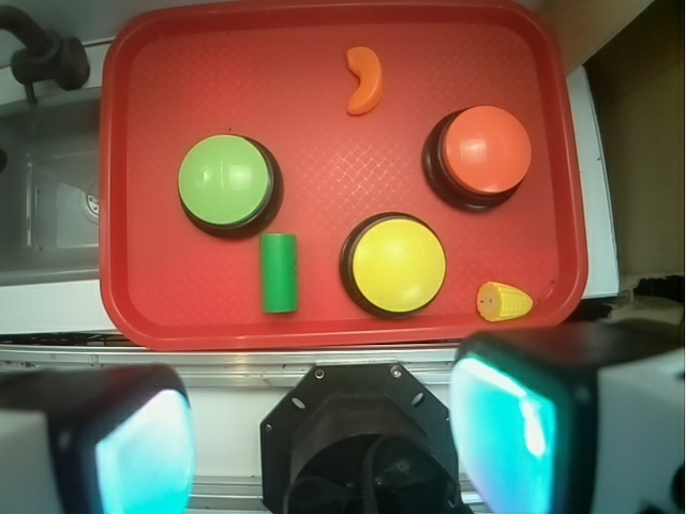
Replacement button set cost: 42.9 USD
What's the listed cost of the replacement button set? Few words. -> 42.9 USD
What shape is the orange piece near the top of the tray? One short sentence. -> It's a curved crescent.
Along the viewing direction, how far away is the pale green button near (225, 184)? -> approximately 0.281 m
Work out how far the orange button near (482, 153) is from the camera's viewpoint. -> approximately 0.275 m
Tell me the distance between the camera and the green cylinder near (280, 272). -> approximately 0.280 m
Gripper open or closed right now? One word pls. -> Open
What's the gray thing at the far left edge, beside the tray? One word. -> Sink
